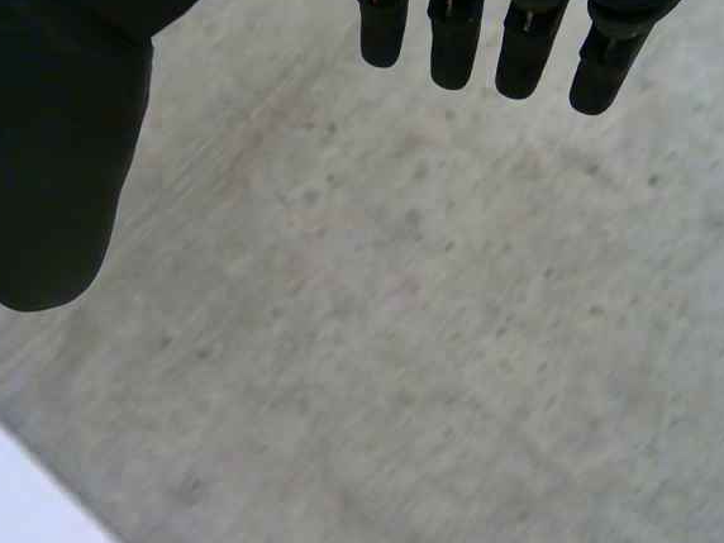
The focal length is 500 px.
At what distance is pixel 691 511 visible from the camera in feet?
1.473

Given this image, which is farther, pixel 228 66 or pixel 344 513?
pixel 228 66

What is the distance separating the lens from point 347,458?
457 mm

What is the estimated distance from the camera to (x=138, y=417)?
1.522 ft

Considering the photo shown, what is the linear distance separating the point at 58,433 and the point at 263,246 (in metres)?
0.257

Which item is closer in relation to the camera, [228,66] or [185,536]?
[185,536]

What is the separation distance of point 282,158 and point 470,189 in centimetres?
19.5

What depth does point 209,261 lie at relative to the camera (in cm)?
49.3

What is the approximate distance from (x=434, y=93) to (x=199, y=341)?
353mm

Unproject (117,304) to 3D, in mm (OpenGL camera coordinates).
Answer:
(-239, -32, -485)

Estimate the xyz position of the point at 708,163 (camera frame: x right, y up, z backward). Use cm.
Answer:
(36.2, 11.2, -51.6)

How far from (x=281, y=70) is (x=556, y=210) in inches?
12.81

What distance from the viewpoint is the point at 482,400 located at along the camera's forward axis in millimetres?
468

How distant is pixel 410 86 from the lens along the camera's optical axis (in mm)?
532

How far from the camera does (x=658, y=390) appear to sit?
0.470 m

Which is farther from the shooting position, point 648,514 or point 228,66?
point 228,66

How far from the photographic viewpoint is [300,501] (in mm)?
450

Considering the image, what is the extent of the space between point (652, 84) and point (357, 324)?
1.348ft

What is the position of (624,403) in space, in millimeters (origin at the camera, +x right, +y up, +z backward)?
(247, -124, -468)

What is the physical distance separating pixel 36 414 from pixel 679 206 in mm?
662

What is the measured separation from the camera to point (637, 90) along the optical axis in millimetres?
532
